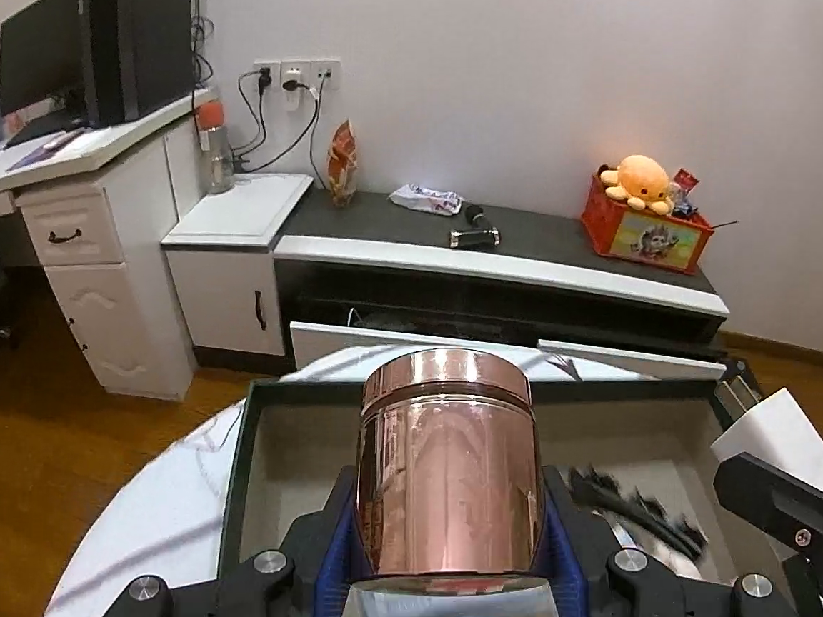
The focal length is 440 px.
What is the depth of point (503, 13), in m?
0.835
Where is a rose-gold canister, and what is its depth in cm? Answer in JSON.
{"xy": [449, 488], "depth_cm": 8.6}
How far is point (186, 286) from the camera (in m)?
0.966
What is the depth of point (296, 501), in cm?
21.6
